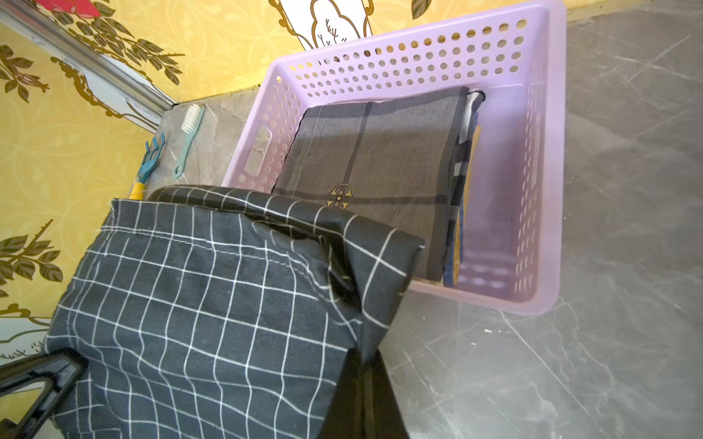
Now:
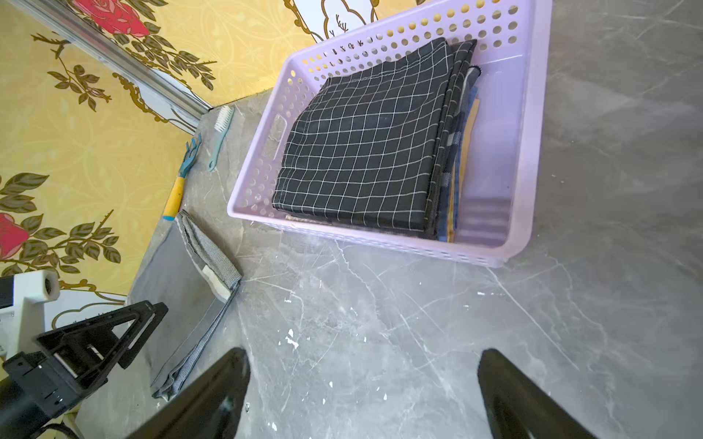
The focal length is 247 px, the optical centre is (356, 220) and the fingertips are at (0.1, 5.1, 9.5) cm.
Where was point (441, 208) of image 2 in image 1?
[448, 244]
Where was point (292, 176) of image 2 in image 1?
[287, 203]
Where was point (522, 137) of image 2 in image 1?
[542, 181]
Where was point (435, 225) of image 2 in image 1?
[444, 269]
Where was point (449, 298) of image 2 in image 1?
[455, 335]
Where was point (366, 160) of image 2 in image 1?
[372, 196]
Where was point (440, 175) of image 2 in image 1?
[449, 209]
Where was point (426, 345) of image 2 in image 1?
[432, 386]
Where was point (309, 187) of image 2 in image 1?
[306, 216]
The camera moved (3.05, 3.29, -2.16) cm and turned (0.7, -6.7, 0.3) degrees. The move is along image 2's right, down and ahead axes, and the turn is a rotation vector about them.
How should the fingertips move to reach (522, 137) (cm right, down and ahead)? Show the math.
Match in image 1: (542, 181)
Lens distortion: small
Without the rotation = (542, 181) rotated by (-0.7, 6.7, -0.3) degrees = (591, 179)
Disparity in x = 591 - 522 = 69 px
Pixels from centre = 591 - 356 = 235 px
Depth = (focal length × move right - pixels from centre × move ahead) / disparity = (247 × 3.05 - 235 × (-2.16)) / 69 = (753.35 - (-507.6)) / 69 = 1260.95 / 69 = 18.3 cm
Right of the camera ≈ 12.3 cm
Down from the camera ≈ -5.8 cm
From the fingertips = (right, down, depth) - fingertips = (12.3, -5.8, 18.3) - (0.1, 5.1, 9.5) = (12.2, -10.9, 8.8) cm
If I closed now, would that point be between the fingertips? no
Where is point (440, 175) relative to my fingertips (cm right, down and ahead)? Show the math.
Match in image 1: (449, 209)
Lens distortion: small
Without the rotation = (449, 209) rotated by (-0.7, 6.7, -0.3) degrees = (484, 211)
Disparity in x = 484 - 440 = 44 px
Pixels from centre = 484 - 356 = 128 px
Depth = (focal length × move right - pixels from centre × move ahead) / disparity = (247 × 3.05 - 128 × (-2.16)) / 44 = (753.35 - (-276.48)) / 44 = 1029.83 / 44 = 23.4 cm
Right of the camera ≈ 8.0 cm
Down from the camera ≈ -4.0 cm
From the fingertips = (right, down, depth) - fingertips = (8.0, -4.0, 23.4) - (0.1, 5.1, 9.5) = (7.9, -9.1, 13.9) cm
If I closed now, would that point be between the fingertips? no
